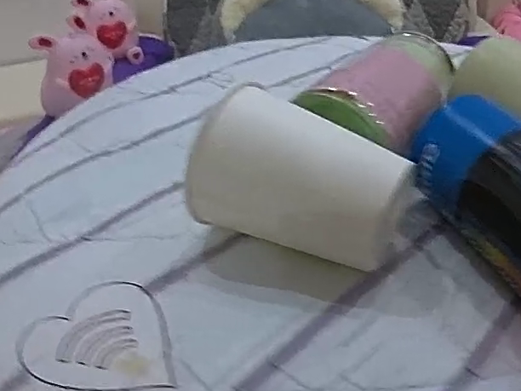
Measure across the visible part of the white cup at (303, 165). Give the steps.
True size ≈ 5.8 cm
Endpoints: (274, 242), (321, 119)
Apparent size = √((321 - 274)² + (242 - 119)²) = 132 px
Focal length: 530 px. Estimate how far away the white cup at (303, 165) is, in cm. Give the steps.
Depth = focal length · true size / apparent size = 530 · 5.8 / 132 = 23.3 cm
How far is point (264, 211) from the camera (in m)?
0.222
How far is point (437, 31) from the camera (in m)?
1.057
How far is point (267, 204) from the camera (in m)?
0.220
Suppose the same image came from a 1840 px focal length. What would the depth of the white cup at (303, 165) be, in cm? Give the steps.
Depth = focal length · true size / apparent size = 1840 · 5.8 / 132 = 80.8 cm
